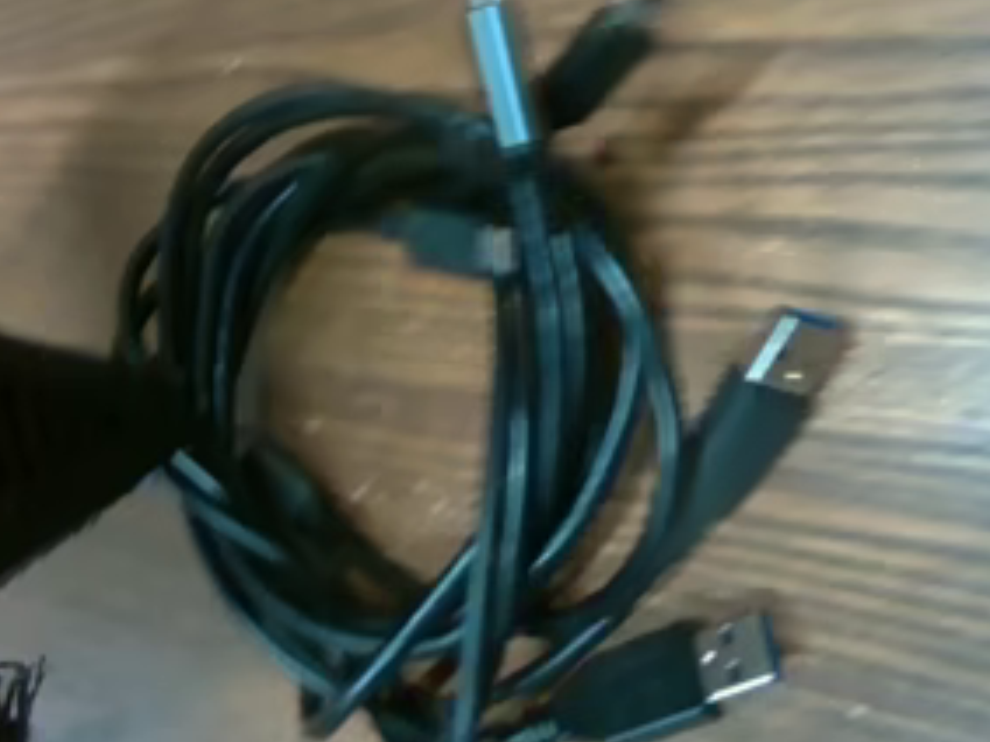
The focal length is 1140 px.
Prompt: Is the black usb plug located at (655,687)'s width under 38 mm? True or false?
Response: true

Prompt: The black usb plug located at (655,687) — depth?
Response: 195 mm

